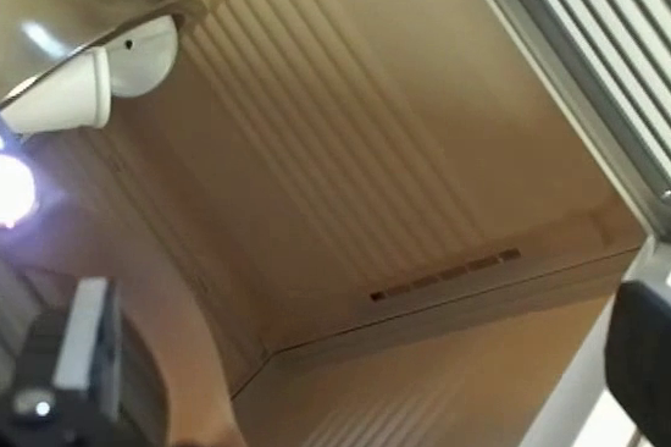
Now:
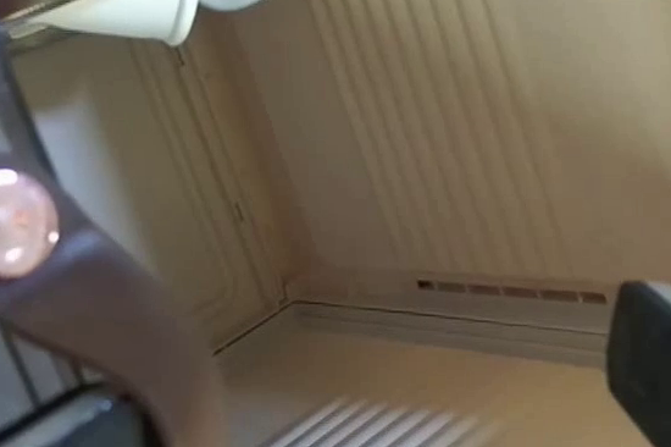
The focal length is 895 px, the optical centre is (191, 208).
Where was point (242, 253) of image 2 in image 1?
[214, 321]
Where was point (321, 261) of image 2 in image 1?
[285, 308]
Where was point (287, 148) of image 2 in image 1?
[226, 215]
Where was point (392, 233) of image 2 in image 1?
[334, 259]
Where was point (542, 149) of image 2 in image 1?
[425, 141]
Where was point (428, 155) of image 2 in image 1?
[341, 179]
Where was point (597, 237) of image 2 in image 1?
[491, 199]
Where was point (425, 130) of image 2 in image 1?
[331, 158]
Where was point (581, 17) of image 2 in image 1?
[415, 26]
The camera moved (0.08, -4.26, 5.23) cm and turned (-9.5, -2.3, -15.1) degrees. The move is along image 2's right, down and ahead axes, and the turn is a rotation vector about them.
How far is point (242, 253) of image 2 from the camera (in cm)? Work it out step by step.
In image 1: (214, 321)
Lens distortion: small
Without the rotation = (214, 321) rotated by (9.5, 2.3, 15.1) degrees = (239, 181)
Shift in y = 181 − 253 = -72 px
Pixels from centre = 181 − 208 = -27 px
Depth = (focal length × move down − pixels from centre × move ahead) ÷ shift = (895 × (-4.26) − (-27) × 5.23) ÷ (-72) = (-3812.7 − (-141.21)) ÷ (-72) = -3671.49 ÷ (-72) = 51.0 cm
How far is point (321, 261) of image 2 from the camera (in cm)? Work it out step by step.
In image 1: (285, 308)
Lens distortion: small
Without the rotation = (285, 308) rotated by (9.5, 2.3, 15.1) degrees = (311, 187)
Shift in y = 187 − 261 = -74 px
Pixels from centre = 187 − 208 = -21 px
Depth = (focal length × move down − pixels from centre × move ahead) ÷ shift = (895 × (-4.26) − (-21) × 5.23) ÷ (-74) = (-3812.7 − (-109.83)) ÷ (-74) = -3702.87 ÷ (-74) = 50.0 cm
